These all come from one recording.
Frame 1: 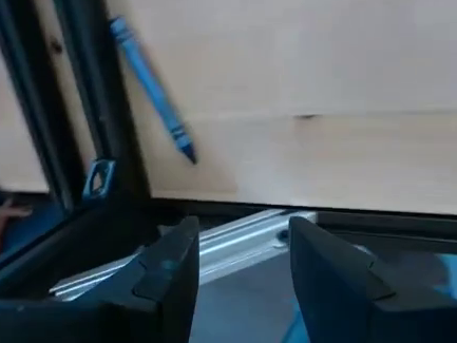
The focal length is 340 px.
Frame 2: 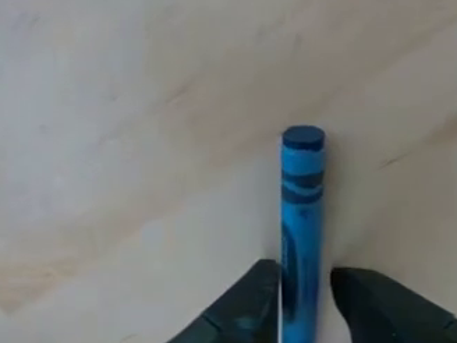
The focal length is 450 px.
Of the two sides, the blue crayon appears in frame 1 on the left.
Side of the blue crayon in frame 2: right.
